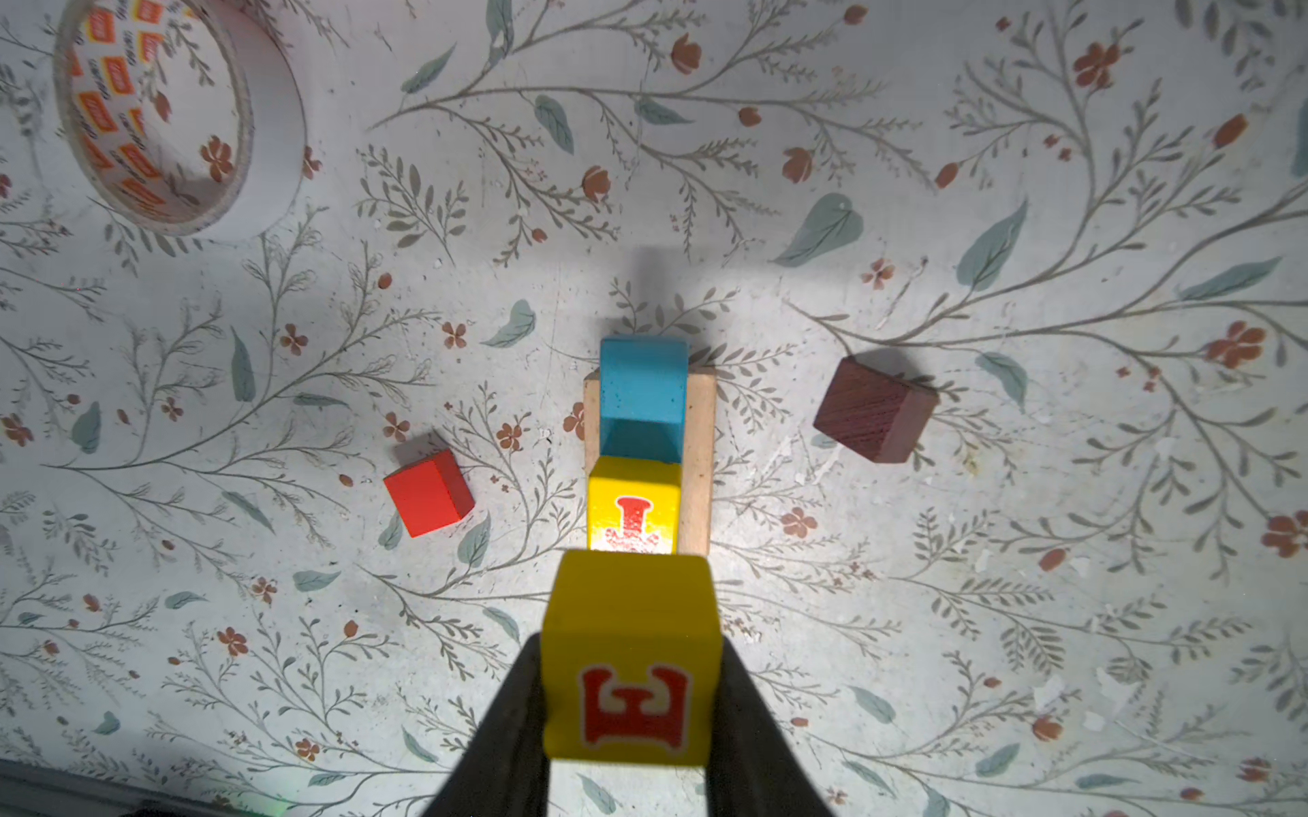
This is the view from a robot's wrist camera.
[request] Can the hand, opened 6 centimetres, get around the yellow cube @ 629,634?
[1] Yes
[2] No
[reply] 1
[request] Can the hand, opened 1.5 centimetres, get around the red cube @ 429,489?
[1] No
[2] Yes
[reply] 1
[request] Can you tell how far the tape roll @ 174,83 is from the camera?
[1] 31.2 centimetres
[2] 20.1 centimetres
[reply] 2
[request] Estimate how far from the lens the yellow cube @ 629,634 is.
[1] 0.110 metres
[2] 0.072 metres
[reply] 2
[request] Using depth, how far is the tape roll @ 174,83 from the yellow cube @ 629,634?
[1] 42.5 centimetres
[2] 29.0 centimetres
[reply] 2
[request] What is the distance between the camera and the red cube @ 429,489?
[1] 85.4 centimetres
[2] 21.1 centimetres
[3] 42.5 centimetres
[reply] 2
